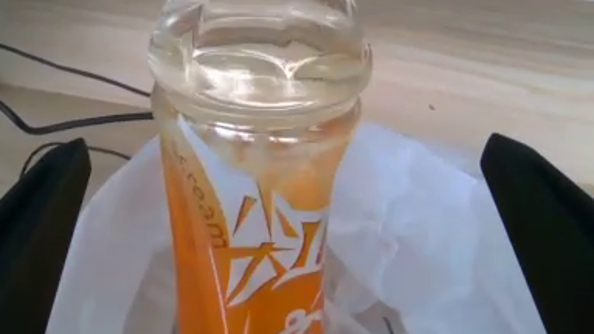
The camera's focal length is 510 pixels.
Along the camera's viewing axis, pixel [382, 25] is 40.4 centimeters out.
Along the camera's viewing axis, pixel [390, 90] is 43.1 centimeters out.
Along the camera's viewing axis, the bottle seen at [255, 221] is 14.7 centimeters out.
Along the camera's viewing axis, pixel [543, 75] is 40.0 centimeters out.
